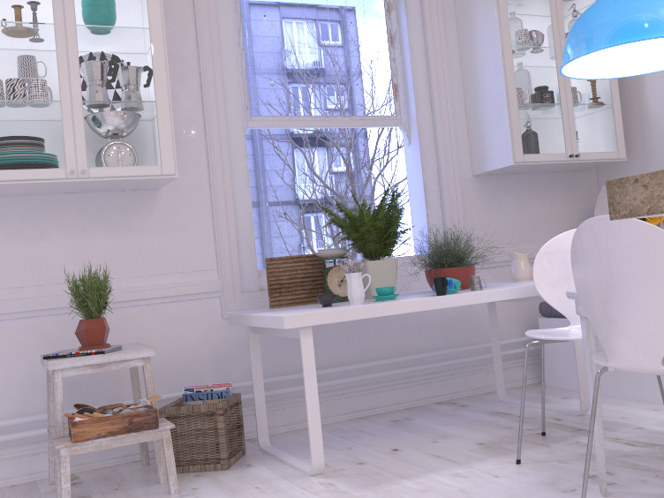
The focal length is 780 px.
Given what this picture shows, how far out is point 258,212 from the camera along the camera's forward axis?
295 inches

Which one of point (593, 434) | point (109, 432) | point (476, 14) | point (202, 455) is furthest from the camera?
point (476, 14)

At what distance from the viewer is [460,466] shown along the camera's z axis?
9.51 feet

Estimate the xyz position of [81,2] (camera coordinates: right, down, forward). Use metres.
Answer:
(-1.04, -1.03, 3.30)

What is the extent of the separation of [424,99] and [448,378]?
158cm

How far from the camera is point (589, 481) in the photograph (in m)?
2.54

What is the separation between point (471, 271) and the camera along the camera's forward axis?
11.8ft

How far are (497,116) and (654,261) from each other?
8.12 ft

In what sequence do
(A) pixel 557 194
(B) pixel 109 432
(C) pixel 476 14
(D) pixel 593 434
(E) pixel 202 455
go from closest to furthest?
(D) pixel 593 434, (B) pixel 109 432, (E) pixel 202 455, (C) pixel 476 14, (A) pixel 557 194

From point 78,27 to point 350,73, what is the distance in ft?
5.27

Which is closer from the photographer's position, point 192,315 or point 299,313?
point 299,313

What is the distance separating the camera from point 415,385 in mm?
4256

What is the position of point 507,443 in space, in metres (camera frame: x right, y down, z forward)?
(0.71, 0.79, 3.16)

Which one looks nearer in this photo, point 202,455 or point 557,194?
point 202,455

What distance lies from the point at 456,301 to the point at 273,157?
4.63m

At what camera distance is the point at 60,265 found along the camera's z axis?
11.8ft

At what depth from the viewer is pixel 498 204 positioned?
4.57 m

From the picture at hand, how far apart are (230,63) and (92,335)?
161 centimetres

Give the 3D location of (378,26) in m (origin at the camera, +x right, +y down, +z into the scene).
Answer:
(0.27, -1.28, 4.49)

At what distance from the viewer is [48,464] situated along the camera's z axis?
3495 mm

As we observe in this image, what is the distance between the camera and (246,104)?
4.13m

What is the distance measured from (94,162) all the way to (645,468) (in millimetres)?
2415

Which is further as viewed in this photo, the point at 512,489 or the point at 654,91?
the point at 654,91
